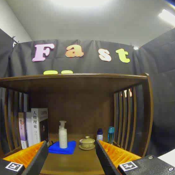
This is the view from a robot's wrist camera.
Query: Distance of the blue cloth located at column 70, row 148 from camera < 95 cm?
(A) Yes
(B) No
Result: A
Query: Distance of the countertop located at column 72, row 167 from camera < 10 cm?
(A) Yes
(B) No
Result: B
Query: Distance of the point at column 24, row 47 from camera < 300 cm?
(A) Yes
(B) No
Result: A
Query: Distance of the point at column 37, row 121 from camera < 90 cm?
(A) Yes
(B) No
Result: A
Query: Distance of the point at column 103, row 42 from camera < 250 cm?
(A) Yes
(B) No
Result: A
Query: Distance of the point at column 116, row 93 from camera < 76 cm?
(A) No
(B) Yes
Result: B
